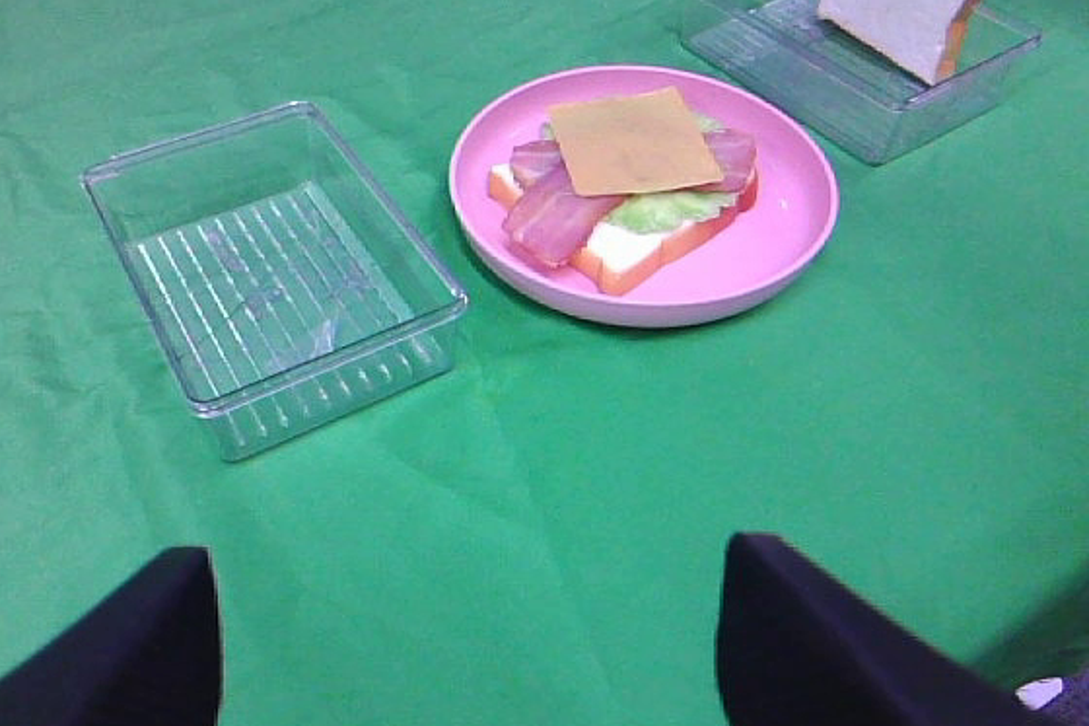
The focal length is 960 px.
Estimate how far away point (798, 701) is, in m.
0.098
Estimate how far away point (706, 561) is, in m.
0.405
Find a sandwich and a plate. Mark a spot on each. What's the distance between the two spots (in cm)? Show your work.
Sandwich: at (629, 181), depth ≈ 52.1 cm
Plate: at (774, 240), depth ≈ 52.8 cm
Offset in the image plane ≈ 8.7 cm
Depth offset = 52.8 - 52.1 = 0.7 cm
Total distance = √(offset in the image plane² + depth offset²) = √(8.7² + 0.7²) = 8.7 cm
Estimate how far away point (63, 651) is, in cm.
9.1
